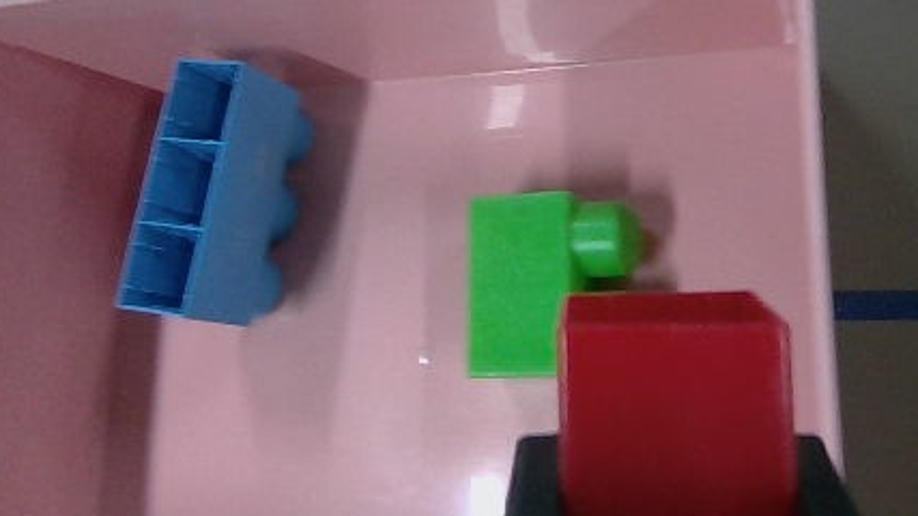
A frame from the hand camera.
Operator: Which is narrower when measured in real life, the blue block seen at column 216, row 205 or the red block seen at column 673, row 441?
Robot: The red block.
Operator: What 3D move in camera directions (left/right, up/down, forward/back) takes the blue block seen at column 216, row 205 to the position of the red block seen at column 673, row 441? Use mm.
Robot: Right 149 millimetres, down 17 millimetres, back 226 millimetres.
